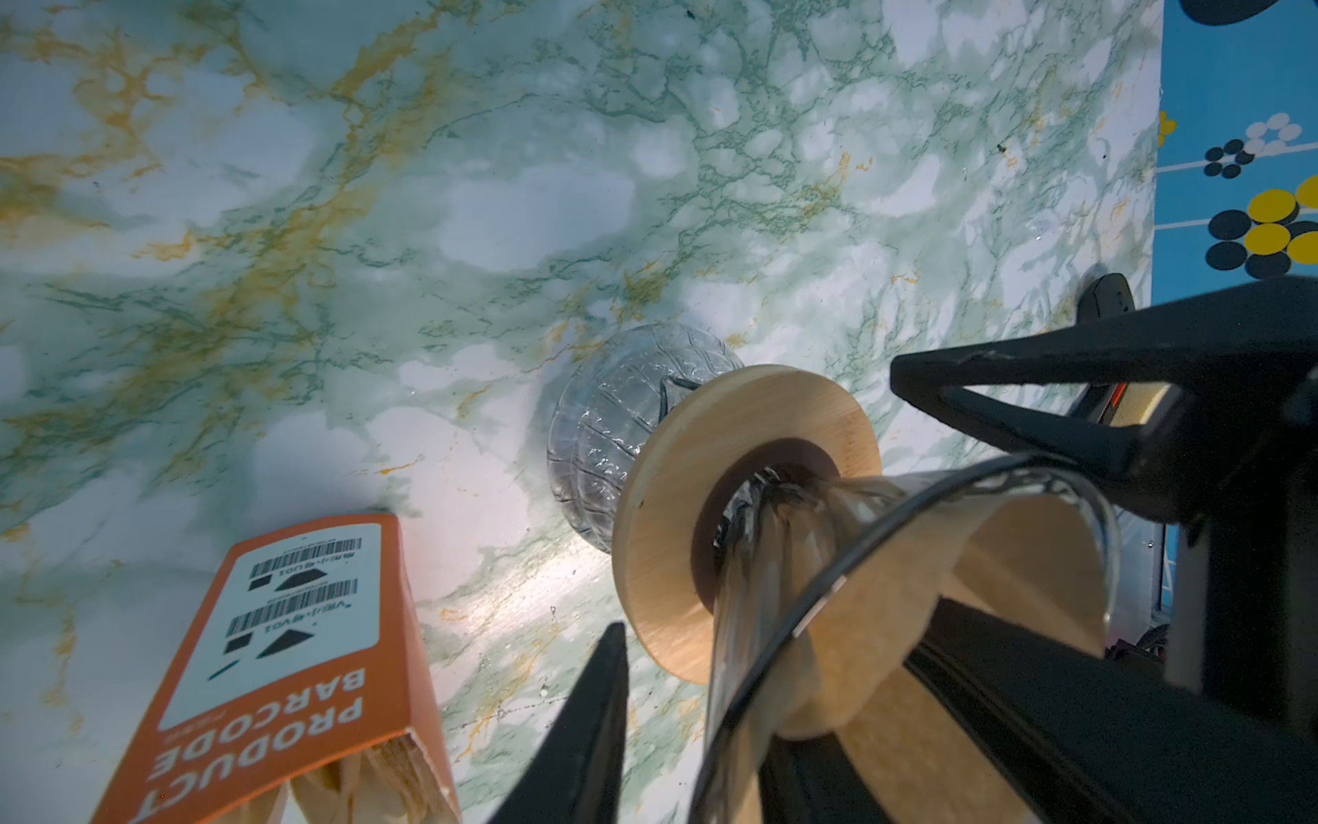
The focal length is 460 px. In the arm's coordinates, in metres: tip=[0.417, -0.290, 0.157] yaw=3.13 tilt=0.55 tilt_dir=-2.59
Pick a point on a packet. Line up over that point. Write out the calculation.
Packet: at (285, 643)
Where the gripper would land: (620, 557)
Offset right in the image ≈ -0.083 m
Offset up in the image ≈ -0.019 m
Image right, in the arm's axes = (cos(yaw), sin(yaw)) = (cos(3.13), sin(3.13)) = (-1.000, 0.012)
Image up, in the arm's axes = (-sin(yaw), cos(yaw)) = (-0.012, -1.000)
Move = offset right × image right + offset up × image up = -0.083 × (-1.000, 0.012) + (-0.019) × (-0.012, -1.000) = (0.083, 0.018) m
Goal = tip + move = (0.417, -0.290) + (0.083, 0.018) = (0.500, -0.272) m
Length of the move = √(0.083² + 0.018²) = 0.085 m
Lined up before the move (within 0.02 m)? 0.085 ≥ 0.02, so no
